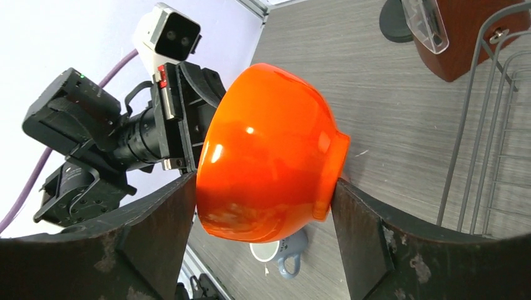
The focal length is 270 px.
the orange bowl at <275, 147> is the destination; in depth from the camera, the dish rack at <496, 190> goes closer
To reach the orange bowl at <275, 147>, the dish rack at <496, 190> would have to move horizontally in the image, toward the left.
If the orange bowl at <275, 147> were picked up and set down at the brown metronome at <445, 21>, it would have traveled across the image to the right.
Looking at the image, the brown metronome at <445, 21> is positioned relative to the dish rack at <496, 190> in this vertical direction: up.
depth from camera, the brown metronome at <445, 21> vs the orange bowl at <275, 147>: farther
